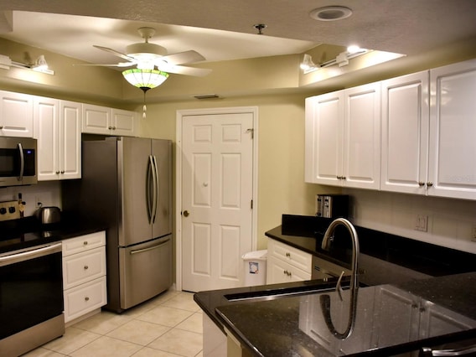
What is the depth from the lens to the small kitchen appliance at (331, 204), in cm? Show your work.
Opposite edges: (316, 206), (351, 206)
Physical size across the line of sight ≈ 33.4 cm
Size in the image = 351 - 316 = 35 px
Focal length ≈ 370 px
Distance from the camera = focal length * physical size / size in the image = 370 * 33.4 / 35 = 353.1 cm
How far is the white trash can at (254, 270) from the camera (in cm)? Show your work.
Opposite edges: (255, 250), (255, 285)
Physical size across the line of sight ≈ 36.9 cm
Size in the image = 285 - 250 = 35 px
Distance from the camera = focal length * physical size / size in the image = 370 * 36.9 / 35 = 390.1 cm
